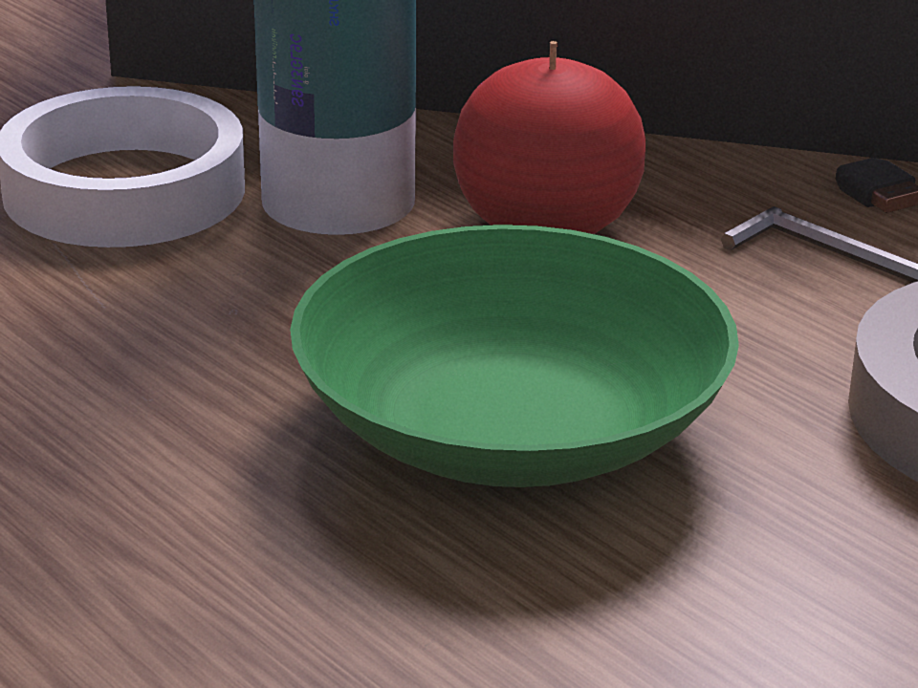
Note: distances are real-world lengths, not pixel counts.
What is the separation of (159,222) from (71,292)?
4.9 cm

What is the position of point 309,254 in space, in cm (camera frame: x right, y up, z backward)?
(-5.6, 3.3, -78.4)

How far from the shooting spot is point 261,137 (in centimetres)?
80.0

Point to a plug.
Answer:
(878, 184)

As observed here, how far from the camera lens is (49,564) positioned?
2.023 ft

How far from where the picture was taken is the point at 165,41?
0.910m

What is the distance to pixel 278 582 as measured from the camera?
61.1 centimetres

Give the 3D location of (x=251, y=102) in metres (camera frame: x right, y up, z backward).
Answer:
(-0.089, 0.104, -0.903)

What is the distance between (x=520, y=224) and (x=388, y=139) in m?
0.061

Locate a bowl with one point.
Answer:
[513,352]

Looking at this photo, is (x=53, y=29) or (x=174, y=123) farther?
(x=53, y=29)

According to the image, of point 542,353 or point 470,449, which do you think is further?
point 542,353

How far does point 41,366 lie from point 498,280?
158 mm

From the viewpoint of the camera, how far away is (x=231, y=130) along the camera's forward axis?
82.1 cm

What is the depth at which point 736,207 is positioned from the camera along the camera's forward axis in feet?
2.700

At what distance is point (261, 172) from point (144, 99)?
0.071 metres

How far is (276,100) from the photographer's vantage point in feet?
2.558

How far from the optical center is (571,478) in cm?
62.7

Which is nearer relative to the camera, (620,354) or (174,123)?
(620,354)
